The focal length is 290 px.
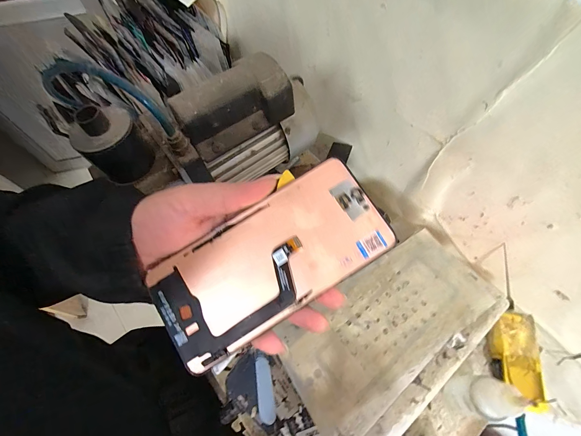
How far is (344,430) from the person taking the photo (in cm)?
19.5

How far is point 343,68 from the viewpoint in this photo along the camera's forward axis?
42.3 cm

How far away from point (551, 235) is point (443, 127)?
0.165 m

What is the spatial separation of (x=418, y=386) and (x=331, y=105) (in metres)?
0.410

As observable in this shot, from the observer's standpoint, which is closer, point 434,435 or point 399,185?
point 434,435

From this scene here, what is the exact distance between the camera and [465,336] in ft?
0.872

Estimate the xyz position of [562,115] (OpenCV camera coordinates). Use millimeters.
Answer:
(231, -87, 243)

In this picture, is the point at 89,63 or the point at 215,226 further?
the point at 89,63

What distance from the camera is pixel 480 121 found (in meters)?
0.298

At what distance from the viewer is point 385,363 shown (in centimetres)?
21.2

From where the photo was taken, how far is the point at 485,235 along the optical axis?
37.5cm

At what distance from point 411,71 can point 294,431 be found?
38.9 cm

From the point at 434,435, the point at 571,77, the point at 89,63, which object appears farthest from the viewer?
the point at 89,63

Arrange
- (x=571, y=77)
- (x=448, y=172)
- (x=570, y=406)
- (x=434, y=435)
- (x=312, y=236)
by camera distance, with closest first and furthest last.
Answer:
(x=312, y=236) < (x=571, y=77) < (x=434, y=435) < (x=448, y=172) < (x=570, y=406)

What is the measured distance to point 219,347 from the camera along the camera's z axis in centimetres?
18.3

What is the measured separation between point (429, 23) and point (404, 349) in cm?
31.3

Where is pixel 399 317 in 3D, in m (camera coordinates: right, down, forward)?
(0.087, 0.079, 0.228)

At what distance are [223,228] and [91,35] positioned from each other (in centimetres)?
69.3

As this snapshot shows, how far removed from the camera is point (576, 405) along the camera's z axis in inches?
16.83

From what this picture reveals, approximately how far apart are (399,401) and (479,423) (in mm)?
127

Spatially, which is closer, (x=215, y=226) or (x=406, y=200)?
(x=215, y=226)

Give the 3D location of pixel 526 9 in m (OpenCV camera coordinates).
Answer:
(0.185, -0.163, 0.224)

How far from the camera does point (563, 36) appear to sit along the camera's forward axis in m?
0.214
